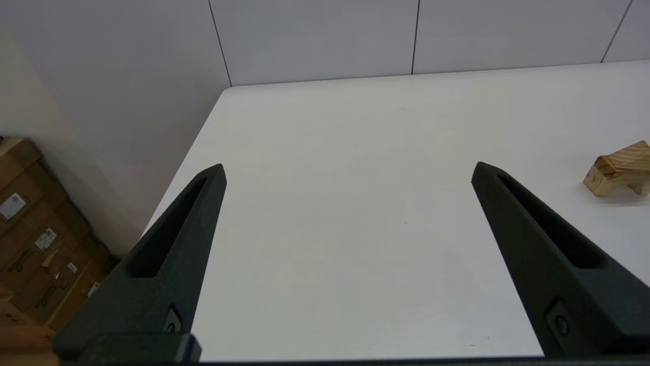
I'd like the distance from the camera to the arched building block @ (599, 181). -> 390 millimetres
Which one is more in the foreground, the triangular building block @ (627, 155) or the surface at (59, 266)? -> the triangular building block @ (627, 155)
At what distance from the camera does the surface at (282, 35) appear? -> 661 millimetres
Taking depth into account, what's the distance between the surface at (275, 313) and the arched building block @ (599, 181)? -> 405 millimetres
